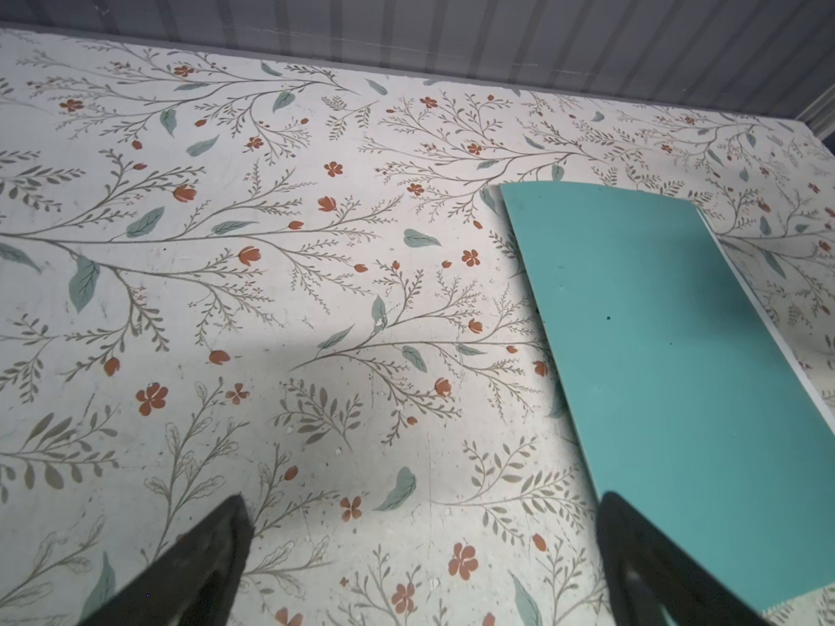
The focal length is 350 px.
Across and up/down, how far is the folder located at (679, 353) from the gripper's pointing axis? Right by 213 millimeters, then down by 68 millimeters
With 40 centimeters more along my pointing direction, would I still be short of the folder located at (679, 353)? No
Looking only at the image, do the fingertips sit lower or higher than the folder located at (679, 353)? Lower
